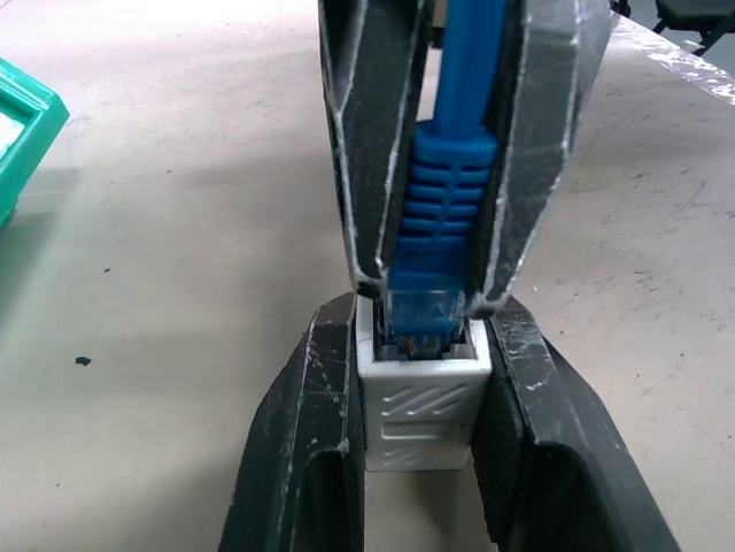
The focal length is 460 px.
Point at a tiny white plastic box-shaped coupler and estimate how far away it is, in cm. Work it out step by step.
Position in the image: (420, 396)
Edges: (362, 384), (484, 384)
Span in pixels = 484 - 362 = 122 px
Real span ≈ 1.9 cm
Distance from the camera = focal length * real span / span in pixels = 460 * 1.9 / 122 = 7.2 cm
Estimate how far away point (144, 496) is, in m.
0.082
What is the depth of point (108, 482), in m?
0.084
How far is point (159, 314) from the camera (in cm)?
11.0
